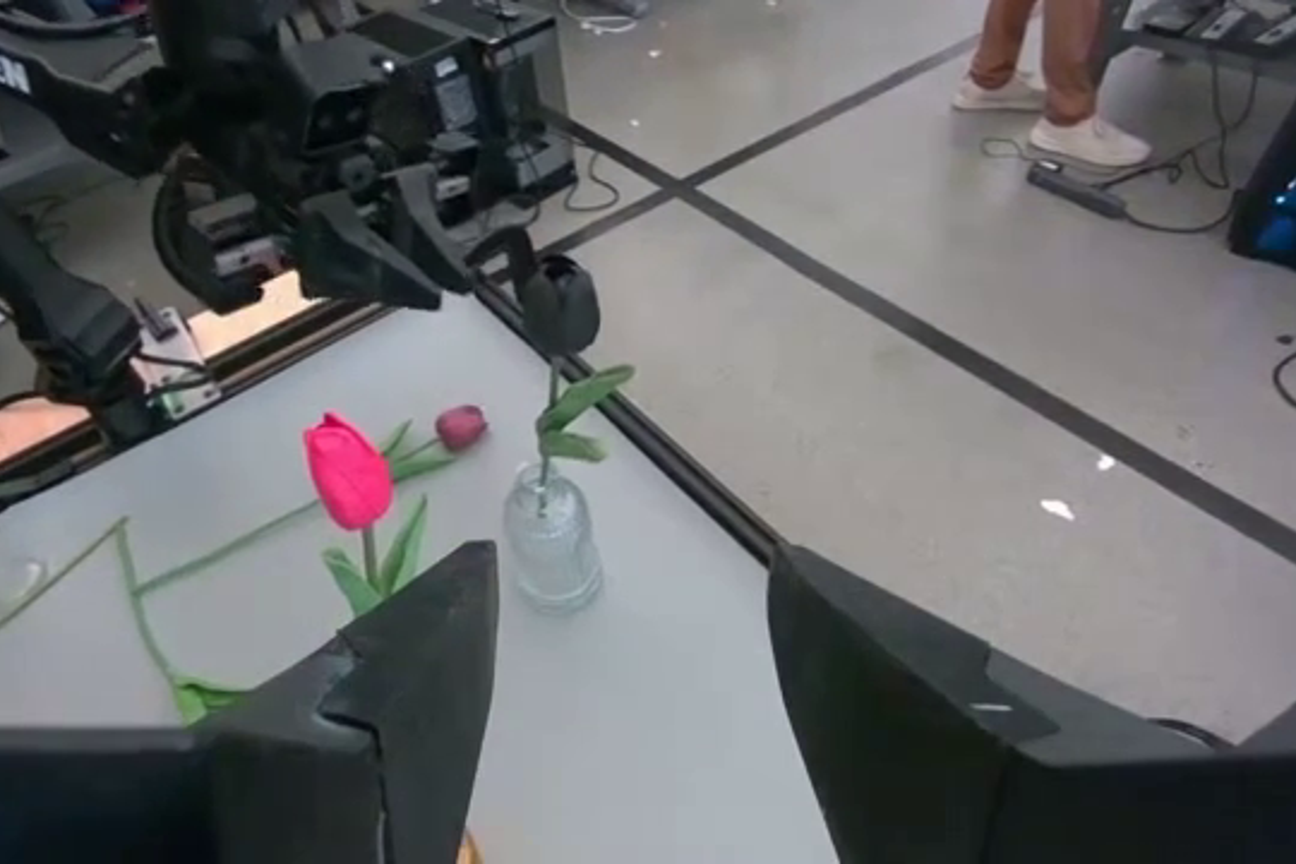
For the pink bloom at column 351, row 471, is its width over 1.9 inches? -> no
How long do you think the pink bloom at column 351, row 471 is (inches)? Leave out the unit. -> 1.7
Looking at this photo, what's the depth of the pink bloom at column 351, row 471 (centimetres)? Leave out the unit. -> 28.6
